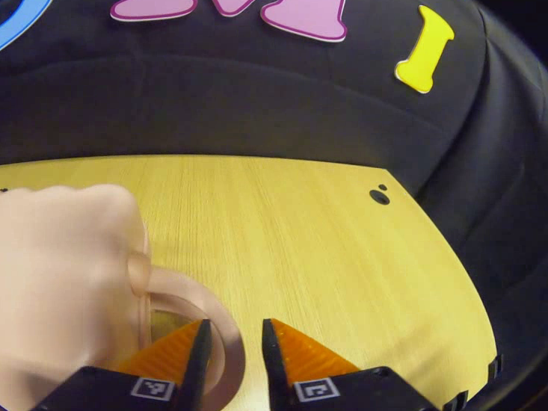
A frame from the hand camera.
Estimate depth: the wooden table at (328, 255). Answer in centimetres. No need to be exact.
About 36 cm.
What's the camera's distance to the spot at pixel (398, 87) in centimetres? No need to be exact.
About 43 cm.
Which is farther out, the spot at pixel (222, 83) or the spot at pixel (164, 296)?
The spot at pixel (222, 83).
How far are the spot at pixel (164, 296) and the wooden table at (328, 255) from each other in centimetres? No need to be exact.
About 27 cm.
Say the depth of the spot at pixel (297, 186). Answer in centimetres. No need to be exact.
About 48 cm.
